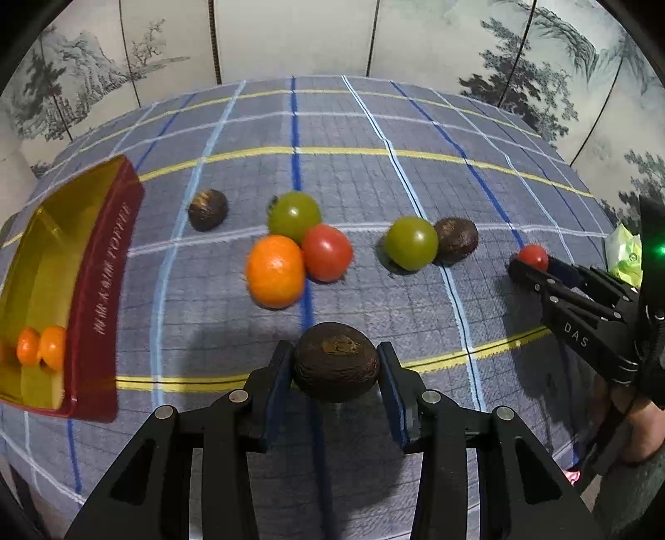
What's the dark brown wrinkled fruit's width? Round it.
Answer:
about 4 centimeters
The dark brown wrinkled fruit or the red tomato: which one is nearer the camera?
Answer:
the dark brown wrinkled fruit
